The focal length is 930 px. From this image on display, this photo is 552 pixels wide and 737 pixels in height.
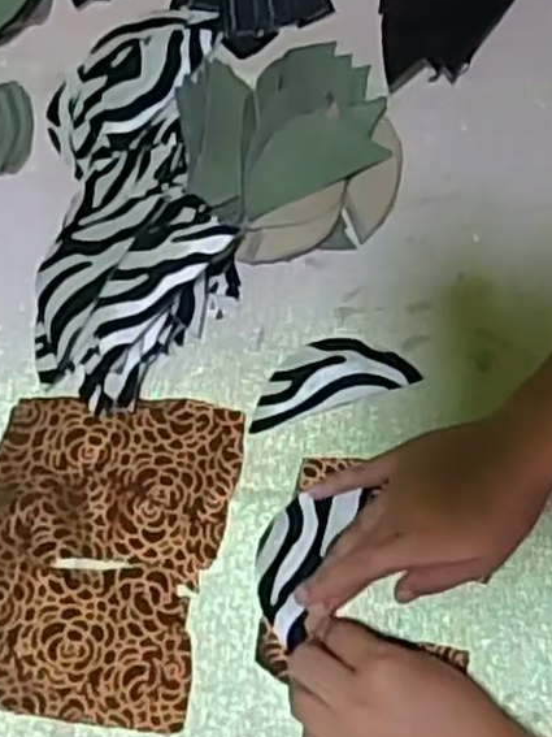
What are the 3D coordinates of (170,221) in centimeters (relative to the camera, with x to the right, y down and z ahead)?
(-5.9, -8.6, 54.3)

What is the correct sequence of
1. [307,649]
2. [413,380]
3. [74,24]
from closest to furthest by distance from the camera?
[307,649], [413,380], [74,24]

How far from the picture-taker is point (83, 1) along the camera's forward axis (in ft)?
2.050

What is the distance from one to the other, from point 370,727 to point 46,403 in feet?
0.859

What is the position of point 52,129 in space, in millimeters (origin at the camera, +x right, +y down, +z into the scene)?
(-142, -155, 610)

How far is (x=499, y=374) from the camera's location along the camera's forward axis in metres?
0.554

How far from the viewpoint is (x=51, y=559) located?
0.547 metres

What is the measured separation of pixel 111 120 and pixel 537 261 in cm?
28.6

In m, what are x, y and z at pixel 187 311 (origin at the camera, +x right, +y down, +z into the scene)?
(-0.051, -0.035, 0.560)

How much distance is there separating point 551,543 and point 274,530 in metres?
0.159

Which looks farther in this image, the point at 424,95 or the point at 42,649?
the point at 424,95

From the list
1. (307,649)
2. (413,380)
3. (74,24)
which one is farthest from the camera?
(74,24)

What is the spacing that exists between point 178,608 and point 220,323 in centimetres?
16.6

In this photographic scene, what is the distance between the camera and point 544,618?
1.716 feet

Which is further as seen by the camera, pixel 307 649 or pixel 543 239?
pixel 543 239

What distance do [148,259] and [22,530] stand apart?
6.60 inches

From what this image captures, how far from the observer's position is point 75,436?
56.4 cm

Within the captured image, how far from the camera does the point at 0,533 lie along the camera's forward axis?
1.810 ft

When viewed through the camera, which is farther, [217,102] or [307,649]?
[217,102]

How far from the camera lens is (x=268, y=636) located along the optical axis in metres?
0.533

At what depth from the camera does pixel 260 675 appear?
529 mm

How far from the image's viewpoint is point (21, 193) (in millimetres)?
605

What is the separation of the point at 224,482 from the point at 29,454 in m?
0.114
